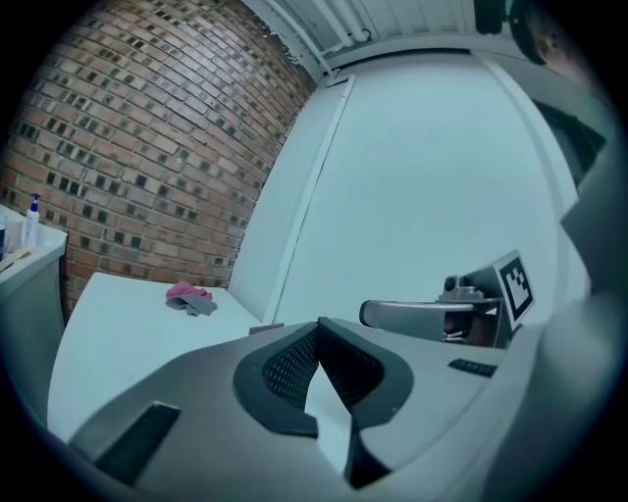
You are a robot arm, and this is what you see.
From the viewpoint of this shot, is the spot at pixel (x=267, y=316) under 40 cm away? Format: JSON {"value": false}
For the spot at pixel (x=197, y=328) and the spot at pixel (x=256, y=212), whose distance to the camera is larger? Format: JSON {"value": "spot at pixel (x=256, y=212)"}
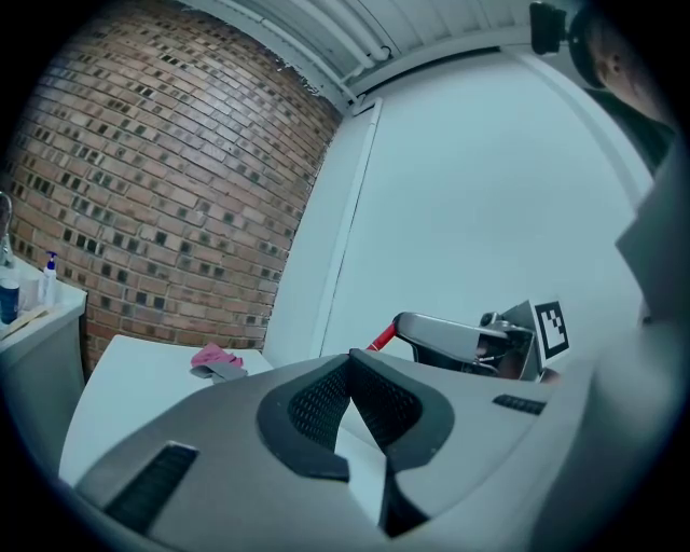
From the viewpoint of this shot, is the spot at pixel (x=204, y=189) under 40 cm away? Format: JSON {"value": false}
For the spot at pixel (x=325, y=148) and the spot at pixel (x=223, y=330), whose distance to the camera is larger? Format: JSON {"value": "spot at pixel (x=325, y=148)"}
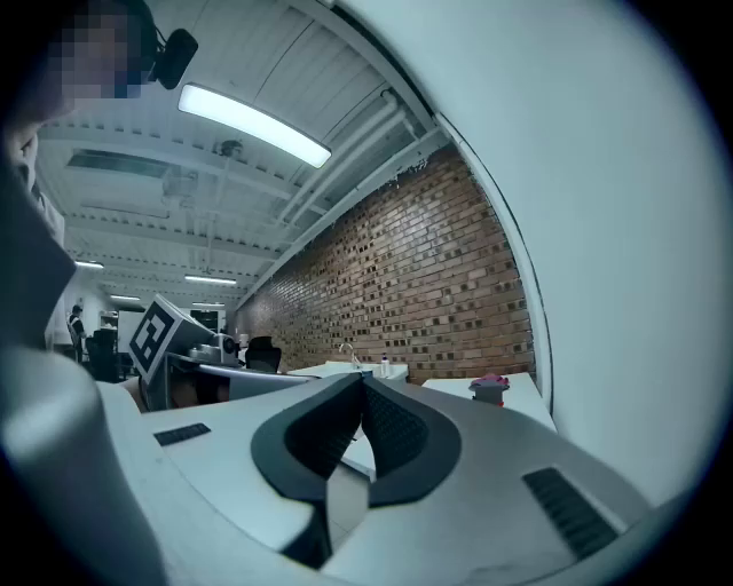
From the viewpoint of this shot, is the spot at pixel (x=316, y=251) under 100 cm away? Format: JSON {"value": false}
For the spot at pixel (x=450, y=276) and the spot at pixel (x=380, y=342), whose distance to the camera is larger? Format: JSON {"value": "spot at pixel (x=380, y=342)"}
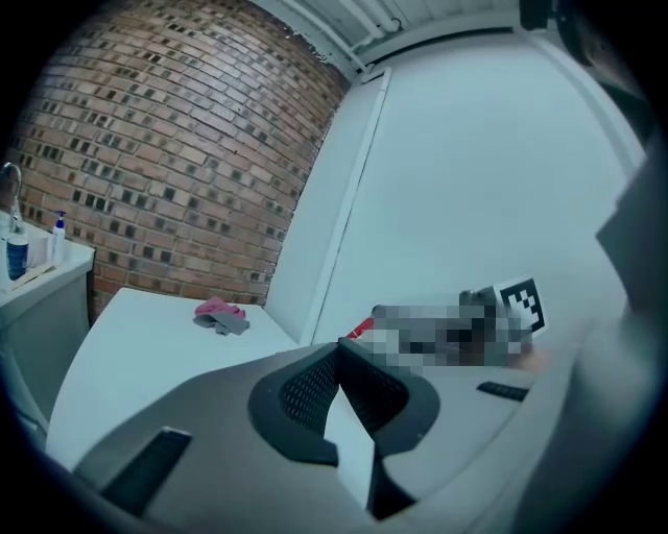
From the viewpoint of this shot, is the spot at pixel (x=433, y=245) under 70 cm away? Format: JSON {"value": true}
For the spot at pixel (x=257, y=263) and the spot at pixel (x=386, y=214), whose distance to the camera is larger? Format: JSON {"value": "spot at pixel (x=257, y=263)"}
